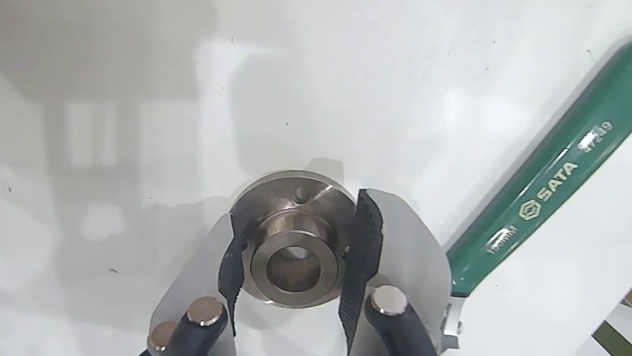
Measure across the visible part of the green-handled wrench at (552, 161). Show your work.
Physical size ~ 2.1 cm
Edges: (535, 146), (581, 186)
Size in the image = sqrt((581 - 535)**2 + (186 - 146)**2) = 61 px
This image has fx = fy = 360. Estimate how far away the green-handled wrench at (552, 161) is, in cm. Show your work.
Distance from the camera = focal length * physical size / size in the image = 360 * 2.1 / 61 = 12.4 cm
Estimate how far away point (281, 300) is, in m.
0.127
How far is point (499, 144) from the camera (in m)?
0.123
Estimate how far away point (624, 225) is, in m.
0.134
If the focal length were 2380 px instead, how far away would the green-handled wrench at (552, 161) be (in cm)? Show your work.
Distance from the camera = focal length * physical size / size in the image = 2380 * 2.1 / 61 = 81.9 cm
